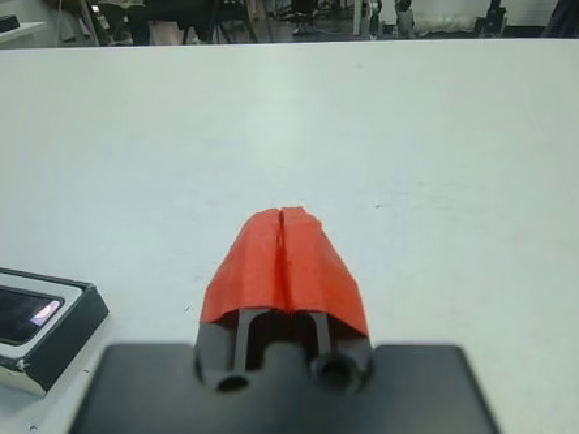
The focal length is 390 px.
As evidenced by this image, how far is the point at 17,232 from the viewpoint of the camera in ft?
0.859

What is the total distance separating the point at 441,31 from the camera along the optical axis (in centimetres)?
317.8

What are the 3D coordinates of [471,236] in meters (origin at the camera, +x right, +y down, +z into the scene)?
(0.102, 0.011, 0.221)

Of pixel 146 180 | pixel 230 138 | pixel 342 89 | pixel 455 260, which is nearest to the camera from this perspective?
pixel 455 260

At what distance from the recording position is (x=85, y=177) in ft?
1.059

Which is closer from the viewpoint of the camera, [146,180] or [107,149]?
[146,180]

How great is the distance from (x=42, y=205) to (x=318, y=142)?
0.734 ft

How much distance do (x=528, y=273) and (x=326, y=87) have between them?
1.068ft

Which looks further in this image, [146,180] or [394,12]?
[394,12]

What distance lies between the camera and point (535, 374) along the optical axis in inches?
5.82

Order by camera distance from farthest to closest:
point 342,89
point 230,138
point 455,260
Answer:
point 342,89 → point 230,138 → point 455,260

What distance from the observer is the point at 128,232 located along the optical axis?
25.1 cm

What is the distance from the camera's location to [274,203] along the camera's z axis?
10.41 inches

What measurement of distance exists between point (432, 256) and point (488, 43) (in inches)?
18.65

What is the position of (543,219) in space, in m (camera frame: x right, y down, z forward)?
(0.146, 0.002, 0.228)

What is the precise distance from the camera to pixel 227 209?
26.5cm

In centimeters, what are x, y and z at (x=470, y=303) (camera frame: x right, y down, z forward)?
(8.4, 4.0, 18.1)

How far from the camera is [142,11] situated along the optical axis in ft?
8.652

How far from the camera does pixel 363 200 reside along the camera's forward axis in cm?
26.1

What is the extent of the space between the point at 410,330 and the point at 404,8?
3.176 meters

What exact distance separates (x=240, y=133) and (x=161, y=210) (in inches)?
5.15

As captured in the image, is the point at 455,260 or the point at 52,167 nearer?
the point at 455,260

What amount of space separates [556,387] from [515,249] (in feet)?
0.272
